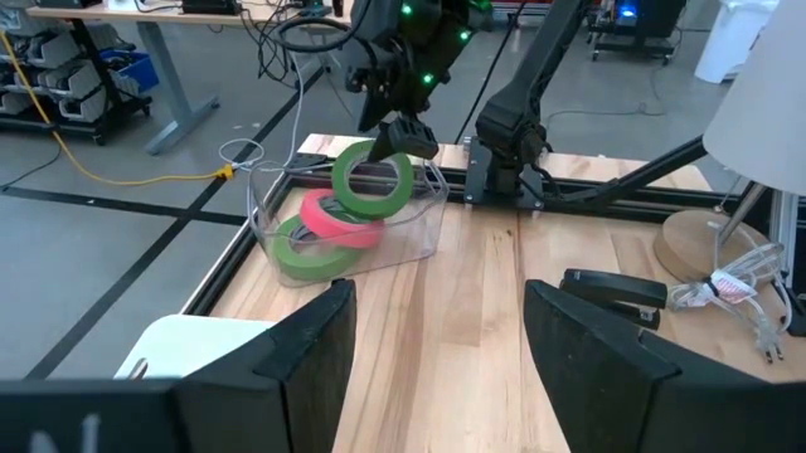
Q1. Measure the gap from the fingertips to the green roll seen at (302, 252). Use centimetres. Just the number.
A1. 44.4

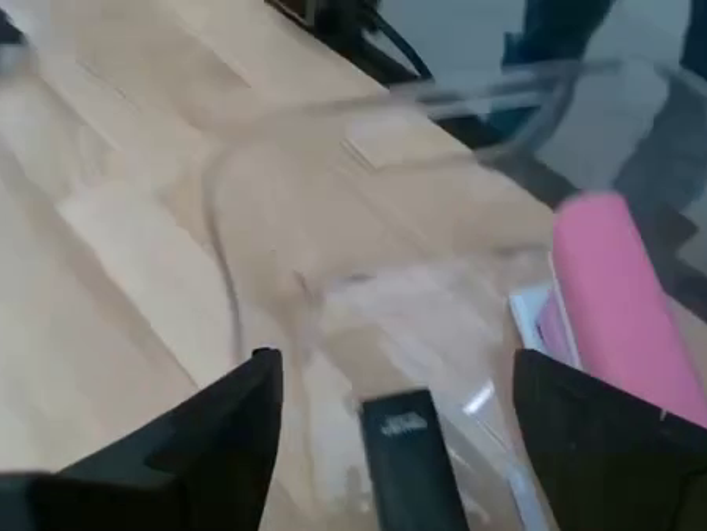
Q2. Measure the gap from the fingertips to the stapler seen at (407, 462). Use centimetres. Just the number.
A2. 9.0

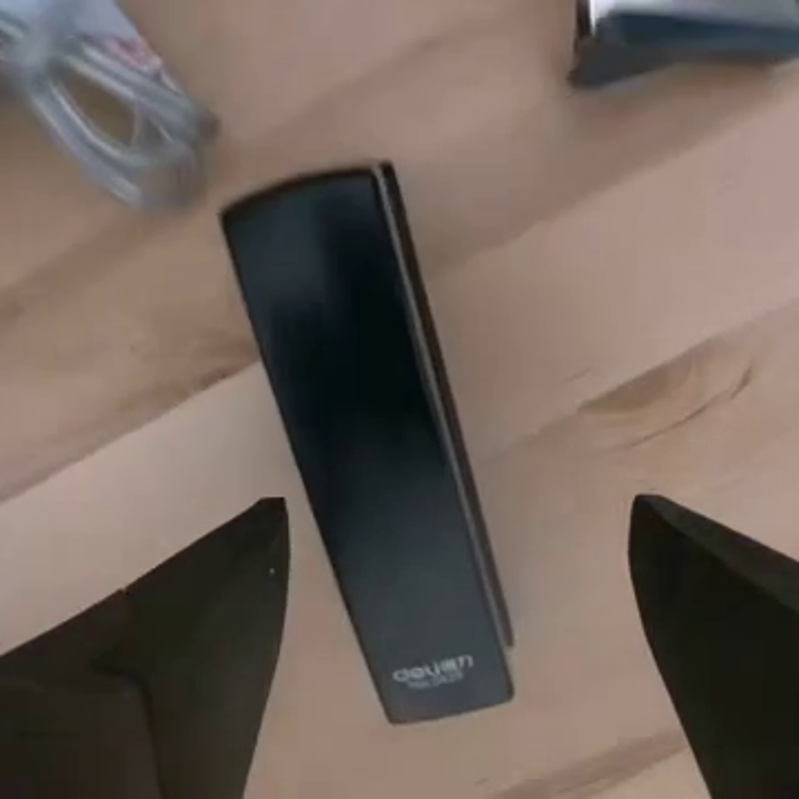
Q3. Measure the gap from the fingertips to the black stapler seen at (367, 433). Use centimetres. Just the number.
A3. 2.8

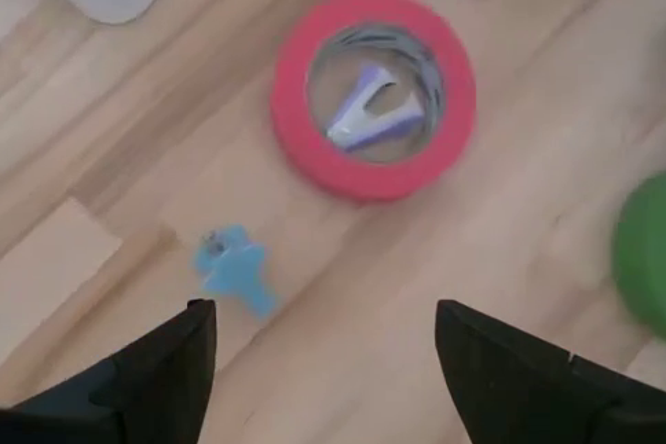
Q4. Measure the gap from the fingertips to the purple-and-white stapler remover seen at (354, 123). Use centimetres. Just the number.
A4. 18.2

